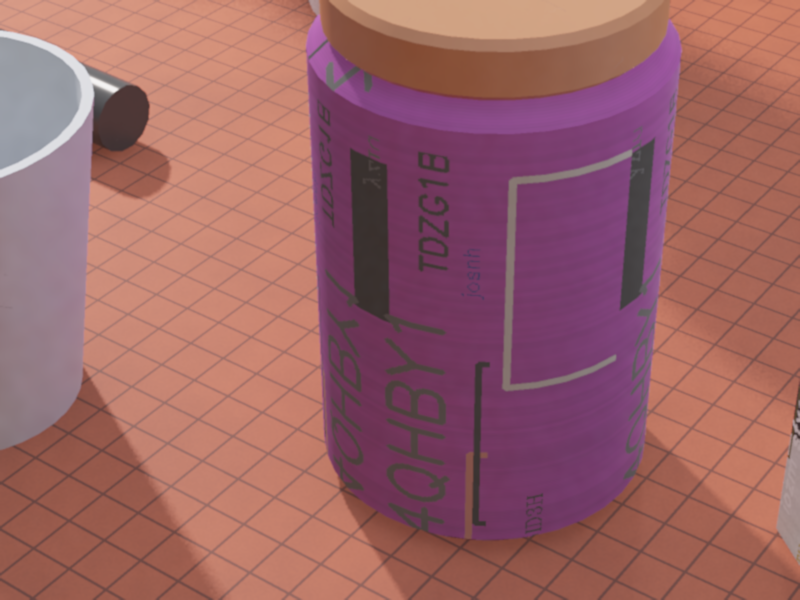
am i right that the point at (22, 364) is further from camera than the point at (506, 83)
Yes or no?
yes

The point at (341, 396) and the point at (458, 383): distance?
4.1 centimeters

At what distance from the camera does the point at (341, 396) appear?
44.6 centimeters

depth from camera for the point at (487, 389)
41.7 centimeters

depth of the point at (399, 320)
41.3 centimeters

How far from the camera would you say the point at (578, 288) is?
40.5 centimeters

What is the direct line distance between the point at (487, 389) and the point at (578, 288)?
3.4 centimeters

